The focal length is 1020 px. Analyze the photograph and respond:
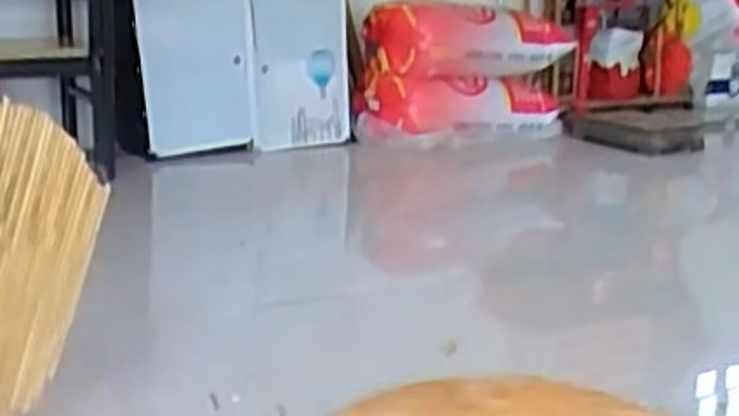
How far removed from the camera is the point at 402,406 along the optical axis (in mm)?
1649

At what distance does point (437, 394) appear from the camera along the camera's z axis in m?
1.701

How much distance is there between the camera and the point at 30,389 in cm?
145.4

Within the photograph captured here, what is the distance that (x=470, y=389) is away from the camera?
1.715 m

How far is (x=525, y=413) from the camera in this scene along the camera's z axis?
163.2cm

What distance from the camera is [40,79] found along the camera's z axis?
2775mm

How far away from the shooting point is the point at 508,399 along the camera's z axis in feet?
5.536

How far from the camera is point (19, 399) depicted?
4.732 feet

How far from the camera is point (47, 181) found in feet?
4.302
